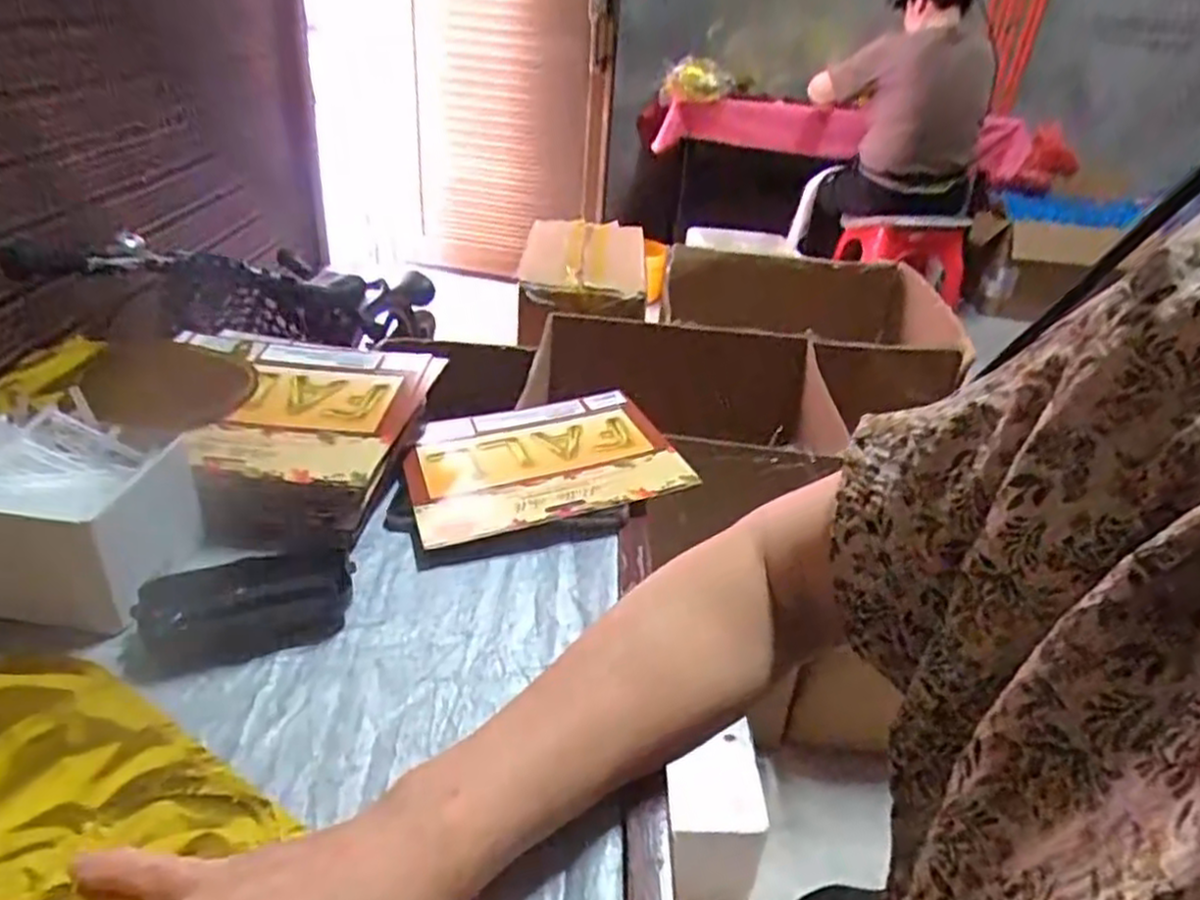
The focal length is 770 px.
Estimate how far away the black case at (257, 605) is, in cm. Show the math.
Endpoints: (137, 633), (352, 587)
Actual span ~ 12.5 cm
Span in the image = sqrt((352 - 137)**2 + (633 - 587)**2) = 220 px
Depth = focal length * actual span / span in the image = 770 * 12.5 / 220 = 43.8 cm
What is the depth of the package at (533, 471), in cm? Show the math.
Endpoints: (413, 513), (678, 452)
Actual span ~ 20.6 cm
Span in the image = sqrt((678 - 413)**2 + (513 - 452)**2) = 272 px
Depth = focal length * actual span / span in the image = 770 * 20.6 / 272 = 58.3 cm
